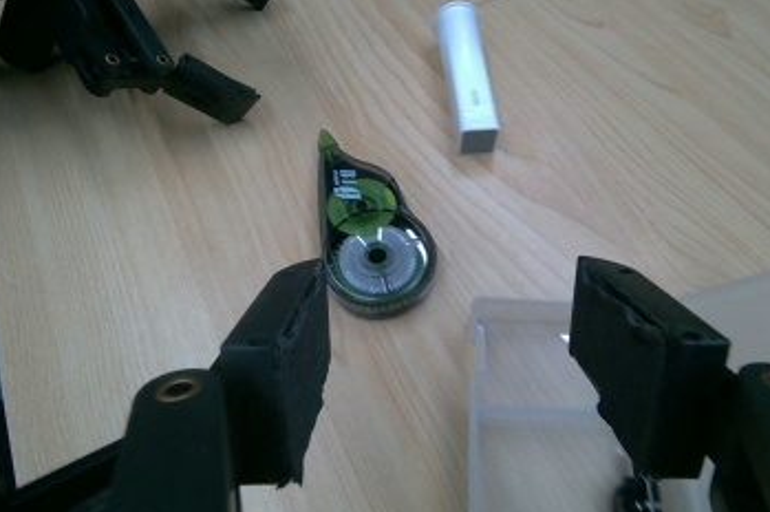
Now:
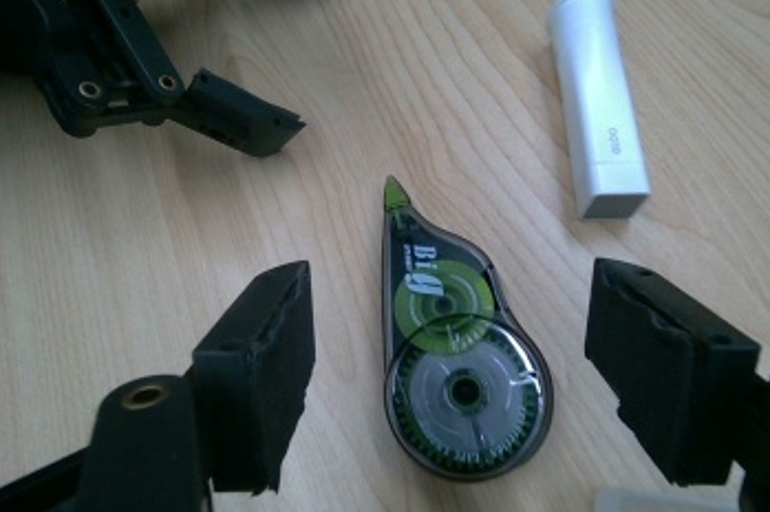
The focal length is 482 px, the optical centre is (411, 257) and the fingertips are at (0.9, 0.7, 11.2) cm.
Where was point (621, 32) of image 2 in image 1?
[484, 31]
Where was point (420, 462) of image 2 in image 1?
[348, 307]
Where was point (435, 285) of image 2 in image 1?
[355, 193]
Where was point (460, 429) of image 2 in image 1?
[373, 277]
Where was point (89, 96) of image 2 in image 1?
[111, 63]
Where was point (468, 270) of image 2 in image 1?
[378, 183]
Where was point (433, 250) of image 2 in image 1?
[353, 172]
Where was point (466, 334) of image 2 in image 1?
[378, 221]
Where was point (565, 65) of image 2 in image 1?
[444, 51]
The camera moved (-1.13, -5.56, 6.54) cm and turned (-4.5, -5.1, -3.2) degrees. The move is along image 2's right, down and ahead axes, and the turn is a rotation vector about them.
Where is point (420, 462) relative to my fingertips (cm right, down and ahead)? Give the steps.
Same point in image 1: (348, 307)
Lens distortion: small
Without the rotation = (348, 307) rotated by (4.5, 5.1, 3.2) degrees = (390, 266)
Disparity in y = 266 - 462 = -196 px
Pixels from centre = 266 - 257 = 9 px
Depth = (focal length · move down - pixels from centre · move ahead) / disparity = (482 · (-5.56) - 9 · 6.54) / (-196) = (-2679.92 - 58.86) / (-196) = -2738.78 / (-196) = 14.0 cm
Right of the camera = (x - centre x) · depth / focal length = (420 - 411) · 14.0 / 482 = 0.3 cm
Down from the camera = (y - centre y) · depth / focal length = (462 - 257) · 14.0 / 482 = 6.0 cm
Offset = (right, down, depth) - fingertips = (0.3, 6.0, 14.0) - (0.9, 0.7, 11.2) = (-0.6, 5.3, 2.8) cm
Between the fingers? no
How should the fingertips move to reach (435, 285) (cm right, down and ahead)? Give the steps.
Same point in image 1: (355, 193)
Lens distortion: small
Without the rotation = (355, 193) rotated by (4.5, 5.1, 3.2) degrees = (402, 153)
Disparity in y = 153 - 285 = -132 px
Pixels from centre = 153 - 257 = -104 px
Depth = (focal length · move down - pixels from centre · move ahead) / disparity = (482 · (-5.56) - (-104) · 6.54) / (-132) = (-2679.92 - (-680.16)) / (-132) = -1999.76 / (-132) = 15.1 cm
Right of the camera = (x - centre x) · depth / focal length = (435 - 411) · 15.1 / 482 = 0.8 cm
Down from the camera = (y - centre y) · depth / focal length = (285 - 257) · 15.1 / 482 = 0.9 cm
Offset = (right, down, depth) - fingertips = (0.8, 0.9, 15.1) - (0.9, 0.7, 11.2) = (-0.1, 0.2, 3.9) cm
Between the fingers? no
